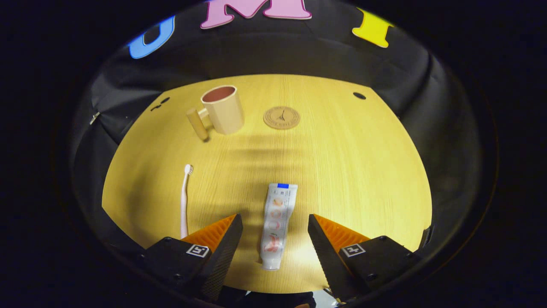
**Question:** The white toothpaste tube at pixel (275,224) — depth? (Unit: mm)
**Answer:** around 183 mm

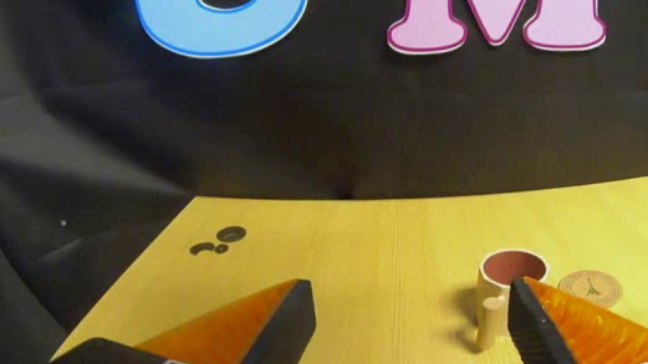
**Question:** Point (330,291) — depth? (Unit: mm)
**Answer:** around 517 mm

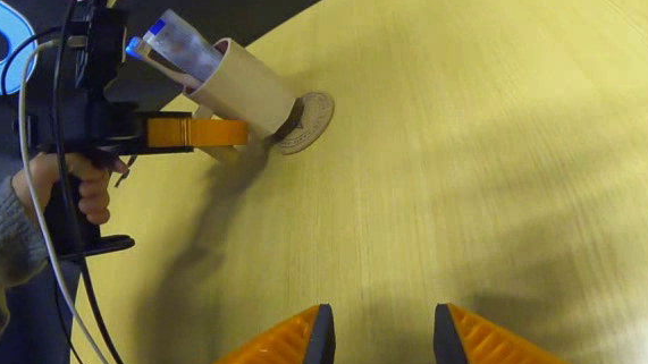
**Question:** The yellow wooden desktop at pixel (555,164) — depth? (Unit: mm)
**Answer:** around 215 mm

